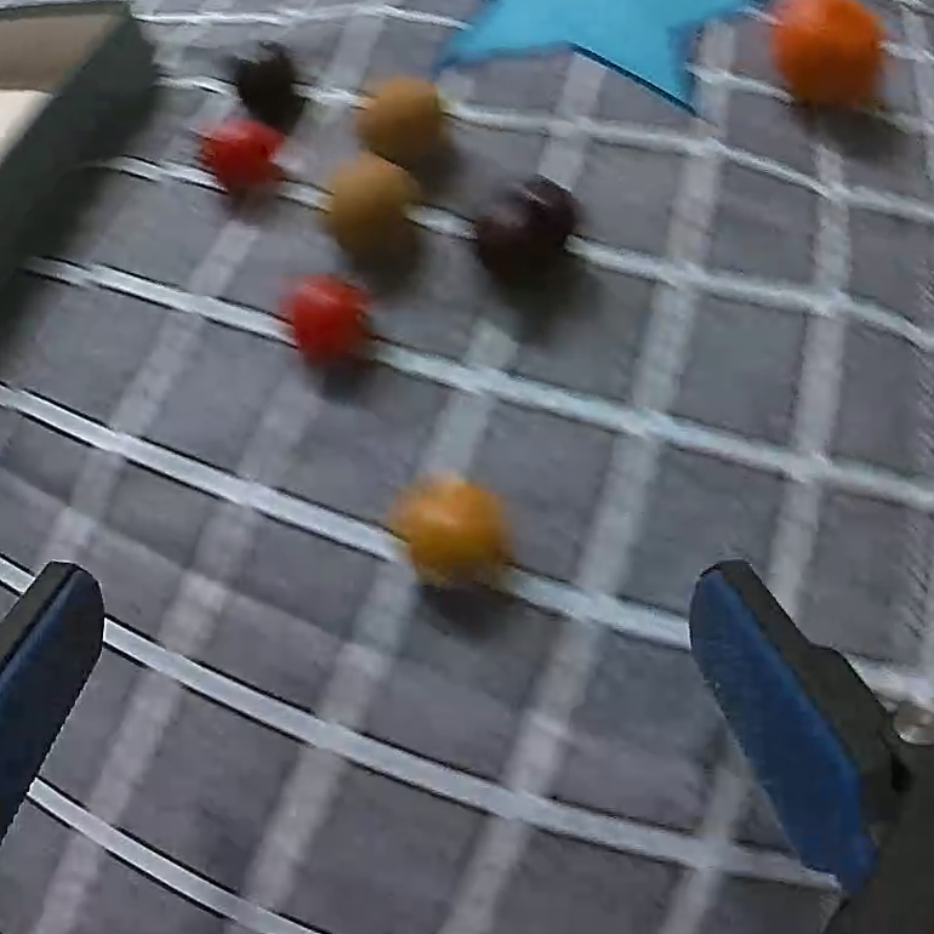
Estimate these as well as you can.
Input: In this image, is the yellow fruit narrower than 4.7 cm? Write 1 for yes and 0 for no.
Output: 1
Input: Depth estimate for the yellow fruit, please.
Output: 14 cm.
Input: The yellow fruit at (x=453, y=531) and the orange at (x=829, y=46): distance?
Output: 18 cm.
